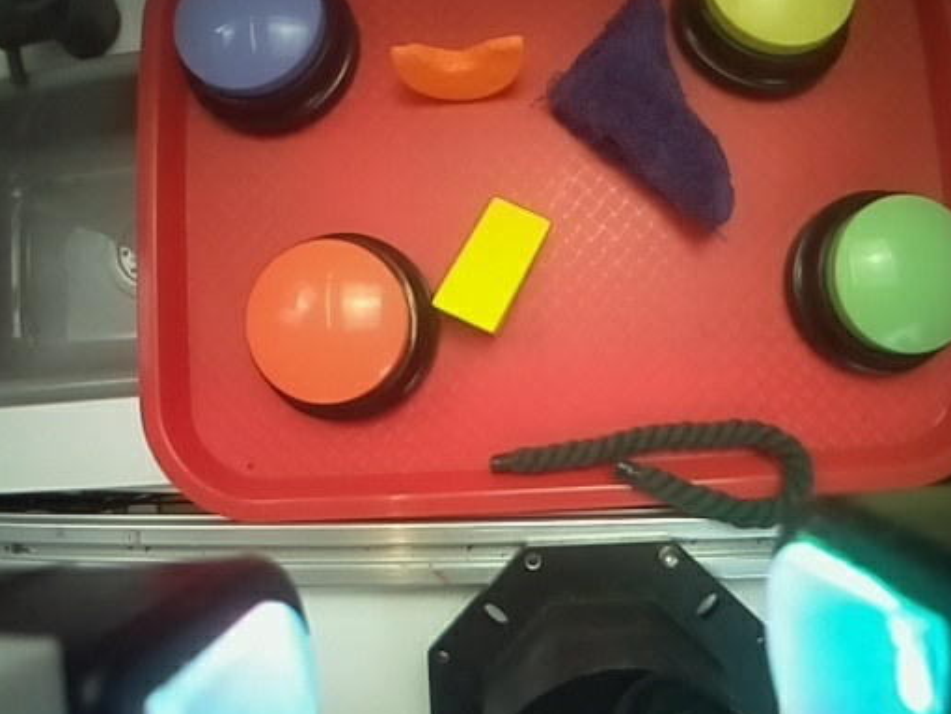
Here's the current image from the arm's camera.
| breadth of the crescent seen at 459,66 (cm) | 2 |
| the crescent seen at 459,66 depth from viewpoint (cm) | 28 |
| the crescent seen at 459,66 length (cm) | 6 |
